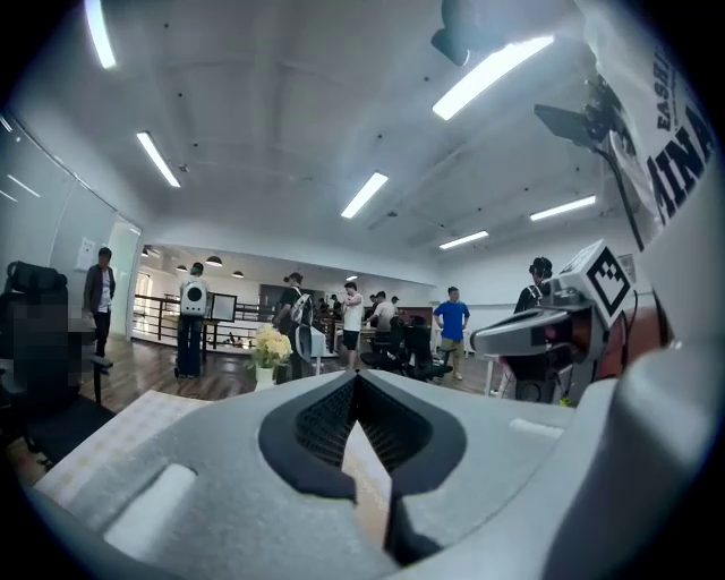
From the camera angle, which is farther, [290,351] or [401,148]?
[401,148]

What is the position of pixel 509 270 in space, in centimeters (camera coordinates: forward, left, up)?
(361.0, -386.8, 45.2)

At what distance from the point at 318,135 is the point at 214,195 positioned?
2578 mm

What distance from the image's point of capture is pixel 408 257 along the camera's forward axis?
4.946 m

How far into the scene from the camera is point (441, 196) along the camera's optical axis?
297.8 centimetres

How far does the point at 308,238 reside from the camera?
3.660 m

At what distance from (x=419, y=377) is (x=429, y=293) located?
425.1cm

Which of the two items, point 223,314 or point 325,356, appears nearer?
point 223,314

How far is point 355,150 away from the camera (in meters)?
2.268

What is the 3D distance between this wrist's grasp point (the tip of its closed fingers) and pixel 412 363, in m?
2.270

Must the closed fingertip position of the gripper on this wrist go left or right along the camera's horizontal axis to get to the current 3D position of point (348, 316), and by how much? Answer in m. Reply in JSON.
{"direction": "left", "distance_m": 0.217}

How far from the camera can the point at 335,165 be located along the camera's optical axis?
2.601m

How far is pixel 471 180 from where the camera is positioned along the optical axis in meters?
2.411

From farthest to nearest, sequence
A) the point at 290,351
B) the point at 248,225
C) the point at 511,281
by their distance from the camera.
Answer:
the point at 511,281, the point at 248,225, the point at 290,351

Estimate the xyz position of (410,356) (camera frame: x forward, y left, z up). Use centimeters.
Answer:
(215.3, -67.8, -92.4)

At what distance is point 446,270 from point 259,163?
569.8cm

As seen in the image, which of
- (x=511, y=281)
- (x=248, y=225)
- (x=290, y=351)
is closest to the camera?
(x=290, y=351)

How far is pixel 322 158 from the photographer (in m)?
2.443

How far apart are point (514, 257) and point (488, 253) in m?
0.748

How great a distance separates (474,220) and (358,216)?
2775 millimetres

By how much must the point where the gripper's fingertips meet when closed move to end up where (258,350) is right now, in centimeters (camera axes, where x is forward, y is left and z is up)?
(38.9, 34.2, -15.6)

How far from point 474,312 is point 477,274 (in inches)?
43.05

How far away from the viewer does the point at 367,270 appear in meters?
4.296

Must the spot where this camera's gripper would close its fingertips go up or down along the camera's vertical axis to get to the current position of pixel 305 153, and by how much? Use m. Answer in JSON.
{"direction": "up", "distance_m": 2.281}

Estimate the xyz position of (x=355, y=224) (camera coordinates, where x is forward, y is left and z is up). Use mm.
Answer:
(4189, 125, 1594)

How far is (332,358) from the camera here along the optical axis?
366.7 cm

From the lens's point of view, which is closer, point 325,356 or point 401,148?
point 401,148
